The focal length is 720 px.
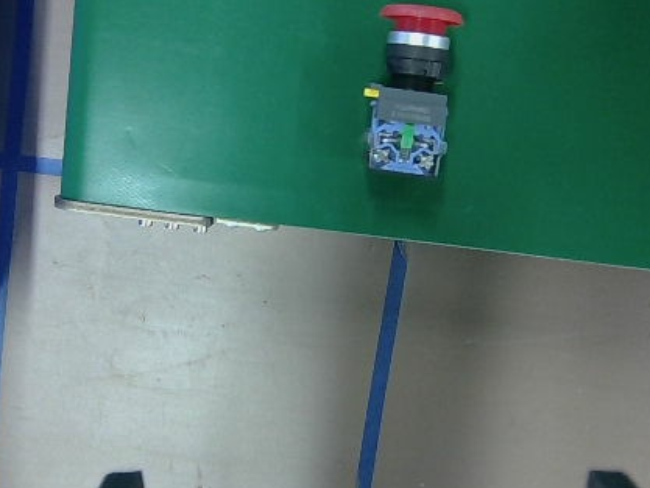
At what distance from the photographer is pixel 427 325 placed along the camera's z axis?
45.0 centimetres

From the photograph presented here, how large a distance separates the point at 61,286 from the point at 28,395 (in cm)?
7.4

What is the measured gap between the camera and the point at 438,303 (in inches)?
17.62

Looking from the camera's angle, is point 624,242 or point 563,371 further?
point 563,371

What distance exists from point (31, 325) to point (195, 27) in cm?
21.6

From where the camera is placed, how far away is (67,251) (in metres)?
0.44

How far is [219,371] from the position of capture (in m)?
0.45

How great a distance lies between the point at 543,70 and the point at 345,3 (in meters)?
0.10

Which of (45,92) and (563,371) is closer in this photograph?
(45,92)

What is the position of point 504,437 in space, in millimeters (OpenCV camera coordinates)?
(113, 122, 462)

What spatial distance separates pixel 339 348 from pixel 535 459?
0.475 ft

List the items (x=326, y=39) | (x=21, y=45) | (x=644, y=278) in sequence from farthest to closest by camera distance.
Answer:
1. (x=644, y=278)
2. (x=21, y=45)
3. (x=326, y=39)

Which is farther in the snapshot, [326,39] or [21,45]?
[21,45]

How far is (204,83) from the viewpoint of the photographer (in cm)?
35.8

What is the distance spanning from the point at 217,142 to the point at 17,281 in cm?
17.1

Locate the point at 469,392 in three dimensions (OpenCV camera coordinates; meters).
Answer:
(0.091, 0.093, 0.457)

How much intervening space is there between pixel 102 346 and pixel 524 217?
0.26m

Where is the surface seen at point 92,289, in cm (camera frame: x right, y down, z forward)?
(-14.2, 2.8, 44.2)

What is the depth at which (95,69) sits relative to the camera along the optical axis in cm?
35.4

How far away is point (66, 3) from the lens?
414mm

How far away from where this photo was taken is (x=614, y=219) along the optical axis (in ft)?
1.23

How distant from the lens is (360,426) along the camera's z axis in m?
0.46

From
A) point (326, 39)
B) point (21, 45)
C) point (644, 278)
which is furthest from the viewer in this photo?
point (644, 278)
